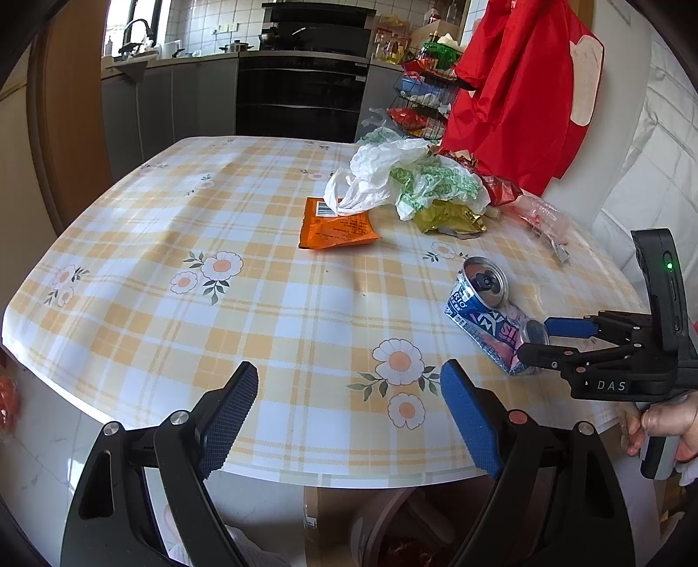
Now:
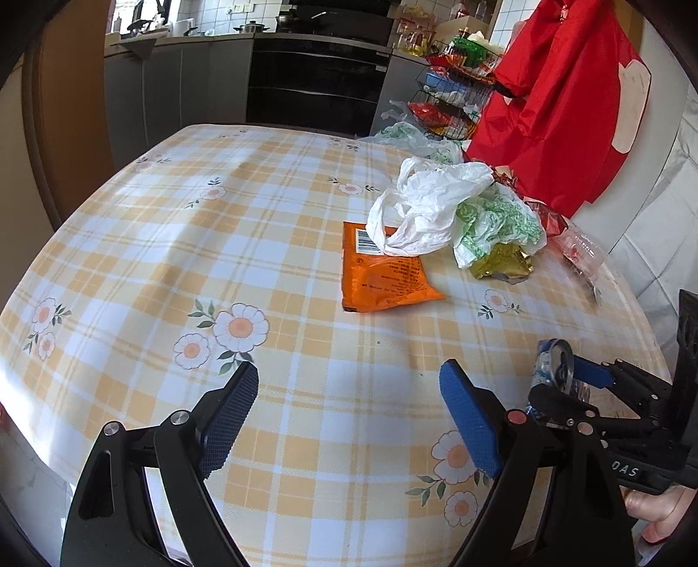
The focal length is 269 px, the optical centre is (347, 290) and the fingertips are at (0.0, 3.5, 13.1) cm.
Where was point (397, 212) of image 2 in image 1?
[347, 183]
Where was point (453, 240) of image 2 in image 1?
[393, 198]
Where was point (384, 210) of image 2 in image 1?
[339, 184]
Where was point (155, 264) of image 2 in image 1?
[160, 232]
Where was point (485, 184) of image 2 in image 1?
[417, 152]
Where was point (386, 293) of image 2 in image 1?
[336, 239]
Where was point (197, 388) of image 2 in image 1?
[185, 306]
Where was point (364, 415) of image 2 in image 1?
[311, 319]
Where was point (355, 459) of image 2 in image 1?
[301, 351]
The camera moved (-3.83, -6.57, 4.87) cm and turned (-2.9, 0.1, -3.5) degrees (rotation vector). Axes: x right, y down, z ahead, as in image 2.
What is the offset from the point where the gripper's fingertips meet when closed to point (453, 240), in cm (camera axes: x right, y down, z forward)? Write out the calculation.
In image 1: (393, 198)
Lens distortion: small
Corrected for the turn = (393, 198) rotated by (2.9, -0.1, 3.5) degrees = (399, 186)
Disparity in x = 399 − 453 = -54 px
Pixels from centre = 399 − 347 = 52 px
Depth = (focal length × move right − pixels from centre × move ahead) / disparity = (269 × (-3.83) − 52 × 4.87) / (-54) = (-1030.27 − 253.24) / (-54) = -1283.51 / (-54) = 23.8 cm
Right of the camera ≈ 10.0 cm
Down from the camera ≈ -4.6 cm
Offset = (right, down, depth) − fingertips = (10.0, -4.6, 23.8) − (0.0, 3.5, 13.1) = (10.0, -8.1, 10.7) cm
Is that point where the fingertips would close? no
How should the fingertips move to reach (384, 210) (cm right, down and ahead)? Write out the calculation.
In image 1: (339, 184)
Lens distortion: too large to triangulate
Estimated depth ≈ 24.6 cm
Right of the camera ≈ 3.6 cm
Down from the camera ≈ -7.6 cm
Offset = (right, down, depth) − fingertips = (3.6, -7.6, 24.6) − (0.0, 3.5, 13.1) = (3.6, -11.1, 11.5) cm
Is that point where the fingertips would close? no
